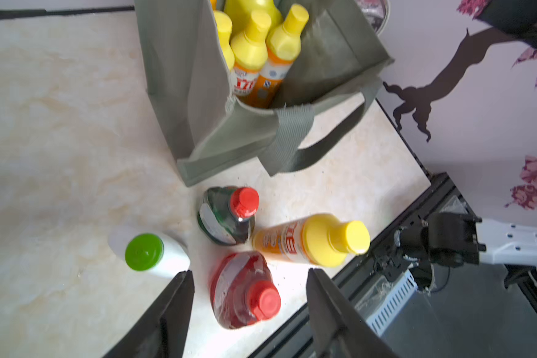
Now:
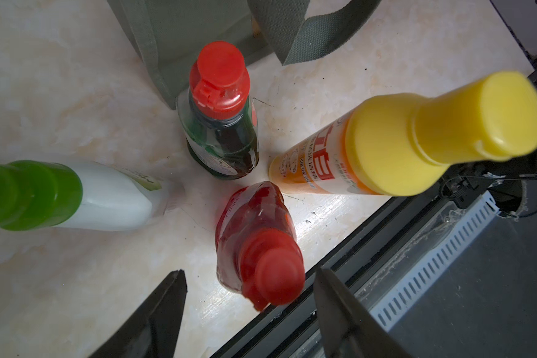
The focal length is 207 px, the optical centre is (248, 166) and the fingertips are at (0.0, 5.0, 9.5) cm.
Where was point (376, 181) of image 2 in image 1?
[315, 258]
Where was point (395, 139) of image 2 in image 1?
[322, 238]
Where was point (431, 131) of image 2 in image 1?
[334, 239]
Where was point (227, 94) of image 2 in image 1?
[250, 211]
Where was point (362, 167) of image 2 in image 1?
[309, 250]
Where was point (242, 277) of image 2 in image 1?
[250, 306]
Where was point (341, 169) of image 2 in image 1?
[300, 249]
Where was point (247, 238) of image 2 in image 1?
[251, 285]
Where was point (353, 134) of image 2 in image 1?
[306, 232]
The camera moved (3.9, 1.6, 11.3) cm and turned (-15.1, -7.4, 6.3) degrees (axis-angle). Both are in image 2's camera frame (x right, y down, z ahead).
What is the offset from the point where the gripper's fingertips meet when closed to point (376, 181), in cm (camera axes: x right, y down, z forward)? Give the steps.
In image 1: (315, 258)
Lens distortion: small
With the camera's turn undone = (315, 258) rotated by (15.1, 7.4, -6.3) degrees = (347, 192)
Parallax in x = 347 - 376 = -29 px
Pixels from centre = 347 - 248 = 99 px
Depth = (focal length * move right - pixels from centre * move ahead) / parallax = (207 * 3.9 - 99 * 11.3) / (-29) = (807.3 - 1118.7) / (-29) = -311.4 / (-29) = 10.7 cm
Right of the camera = (x - centre x) * depth / focal length = (376 - 248) * 10.7 / 207 = 6.6 cm
Down from the camera = (y - centre y) * depth / focal length = (181 - 166) * 10.7 / 207 = 0.8 cm
Offset = (right, down, depth) - fingertips = (6.6, 0.8, 10.7) - (0.0, 5.0, 9.5) = (6.6, -4.2, 1.2) cm
Between the fingers? no
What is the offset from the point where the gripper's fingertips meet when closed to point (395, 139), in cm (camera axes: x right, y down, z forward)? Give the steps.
In image 1: (322, 238)
Lens distortion: small
With the camera's turn undone = (322, 238) rotated by (15.1, 7.4, -6.3) degrees = (354, 173)
Parallax in x = 354 - 395 = -41 px
Pixels from centre = 354 - 248 = 106 px
Depth = (focal length * move right - pixels from centre * move ahead) / parallax = (207 * 3.9 - 106 * 11.3) / (-41) = (807.3 - 1197.8) / (-41) = -390.5 / (-41) = 9.5 cm
Right of the camera = (x - centre x) * depth / focal length = (395 - 248) * 9.5 / 207 = 6.7 cm
Down from the camera = (y - centre y) * depth / focal length = (139 - 166) * 9.5 / 207 = -1.2 cm
Offset = (right, down, depth) - fingertips = (6.7, -1.2, 9.5) - (0.0, 5.0, 9.5) = (6.7, -6.2, 0.0) cm
Between the fingers? no
